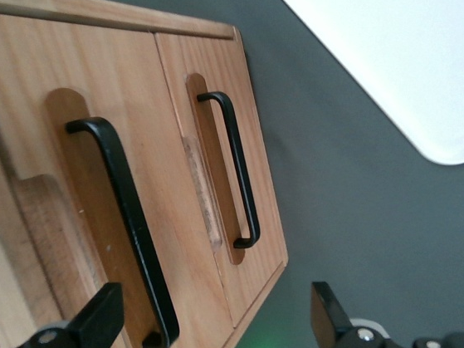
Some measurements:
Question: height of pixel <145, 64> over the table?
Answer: ~19.1 cm

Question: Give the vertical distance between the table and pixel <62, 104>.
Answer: ~27.6 cm

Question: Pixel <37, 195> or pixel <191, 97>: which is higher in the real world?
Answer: pixel <37, 195>

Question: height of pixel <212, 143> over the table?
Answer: ~12.5 cm

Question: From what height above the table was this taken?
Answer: ~40.0 cm

